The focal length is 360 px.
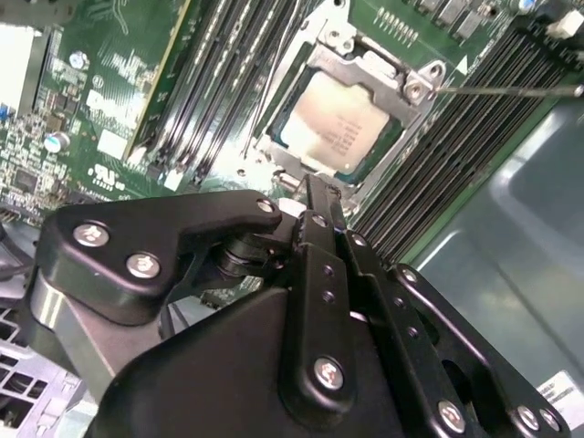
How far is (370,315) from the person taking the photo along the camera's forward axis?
0.09m

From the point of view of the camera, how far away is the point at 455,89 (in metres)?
0.18

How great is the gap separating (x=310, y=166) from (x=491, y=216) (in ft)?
0.33

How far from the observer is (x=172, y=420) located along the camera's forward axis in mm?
51

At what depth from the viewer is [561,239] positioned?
152 millimetres

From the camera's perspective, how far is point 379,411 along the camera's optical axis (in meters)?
0.07

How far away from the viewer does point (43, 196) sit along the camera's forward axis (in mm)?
209

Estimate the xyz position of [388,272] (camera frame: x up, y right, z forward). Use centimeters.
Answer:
(-1.9, 3.3, 12.2)

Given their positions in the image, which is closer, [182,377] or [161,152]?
[182,377]

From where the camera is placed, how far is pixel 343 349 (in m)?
0.07

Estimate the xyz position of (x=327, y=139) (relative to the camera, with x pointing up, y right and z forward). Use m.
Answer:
(0.040, 0.019, 0.184)

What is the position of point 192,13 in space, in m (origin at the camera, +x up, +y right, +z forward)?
(0.081, -0.039, 0.142)

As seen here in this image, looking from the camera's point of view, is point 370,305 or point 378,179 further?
point 378,179

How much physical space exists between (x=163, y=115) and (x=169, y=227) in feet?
0.38

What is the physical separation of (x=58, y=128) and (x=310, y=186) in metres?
0.14

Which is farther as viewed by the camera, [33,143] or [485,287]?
[33,143]

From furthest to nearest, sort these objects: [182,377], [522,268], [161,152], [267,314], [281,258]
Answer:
[161,152] → [522,268] → [281,258] → [267,314] → [182,377]

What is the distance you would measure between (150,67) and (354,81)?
99 millimetres

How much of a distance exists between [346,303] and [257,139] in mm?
123

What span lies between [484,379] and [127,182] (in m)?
0.19

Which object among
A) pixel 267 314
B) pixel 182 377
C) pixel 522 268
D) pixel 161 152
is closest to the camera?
pixel 182 377

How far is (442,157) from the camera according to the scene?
195mm

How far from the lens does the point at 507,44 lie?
0.545 feet
